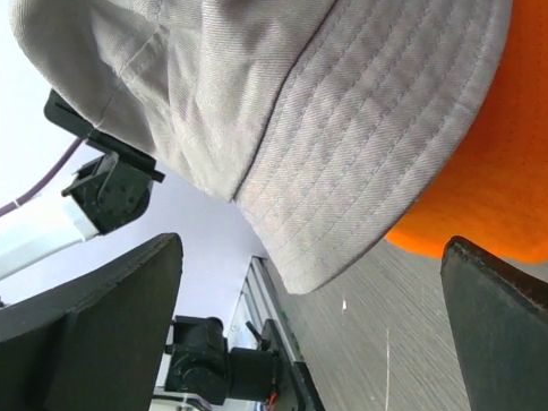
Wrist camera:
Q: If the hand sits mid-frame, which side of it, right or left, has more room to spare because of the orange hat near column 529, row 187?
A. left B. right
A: A
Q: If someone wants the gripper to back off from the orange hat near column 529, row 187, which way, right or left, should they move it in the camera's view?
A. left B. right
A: A
